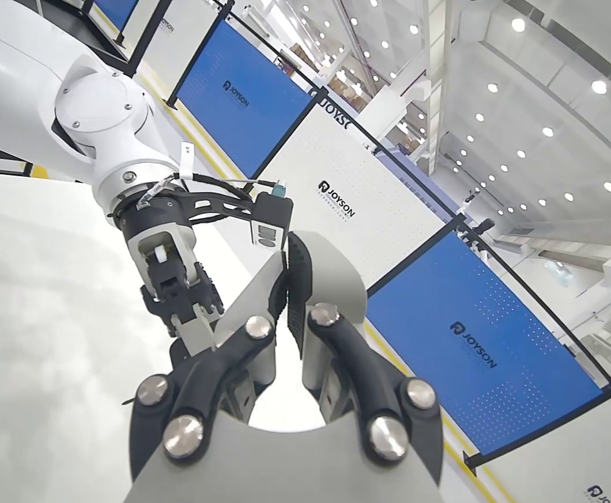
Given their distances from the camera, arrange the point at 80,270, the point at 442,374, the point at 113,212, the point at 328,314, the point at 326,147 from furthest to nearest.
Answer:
the point at 442,374 → the point at 326,147 → the point at 80,270 → the point at 113,212 → the point at 328,314

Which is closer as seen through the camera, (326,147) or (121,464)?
(121,464)

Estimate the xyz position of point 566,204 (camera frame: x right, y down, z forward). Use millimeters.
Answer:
(5214, -909, 5449)

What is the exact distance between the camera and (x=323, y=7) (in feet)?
16.945

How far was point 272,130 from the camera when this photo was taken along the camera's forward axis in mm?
1897

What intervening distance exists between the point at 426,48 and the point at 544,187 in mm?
3799

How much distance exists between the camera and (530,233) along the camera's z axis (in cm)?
632.2

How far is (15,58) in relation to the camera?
0.172 metres

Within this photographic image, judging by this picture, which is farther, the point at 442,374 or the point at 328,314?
the point at 442,374

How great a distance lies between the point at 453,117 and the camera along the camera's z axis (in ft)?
19.979

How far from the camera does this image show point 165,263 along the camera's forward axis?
0.204 metres

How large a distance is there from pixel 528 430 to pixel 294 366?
7.507 ft

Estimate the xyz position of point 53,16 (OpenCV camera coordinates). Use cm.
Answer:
(-58.1, -53.6, 53.0)

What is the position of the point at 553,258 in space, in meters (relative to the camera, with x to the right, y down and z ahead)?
(4.958, 0.167, 5.607)

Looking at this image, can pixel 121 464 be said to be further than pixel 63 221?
No

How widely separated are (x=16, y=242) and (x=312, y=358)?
1.535 feet

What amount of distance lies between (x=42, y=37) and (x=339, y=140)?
67.49 inches

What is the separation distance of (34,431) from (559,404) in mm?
2622

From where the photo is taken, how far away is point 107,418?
308 millimetres

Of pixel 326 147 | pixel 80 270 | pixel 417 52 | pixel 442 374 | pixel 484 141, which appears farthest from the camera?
pixel 484 141

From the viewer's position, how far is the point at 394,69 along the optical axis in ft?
18.483

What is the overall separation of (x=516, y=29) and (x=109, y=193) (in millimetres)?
5791

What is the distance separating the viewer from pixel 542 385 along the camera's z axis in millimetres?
1834
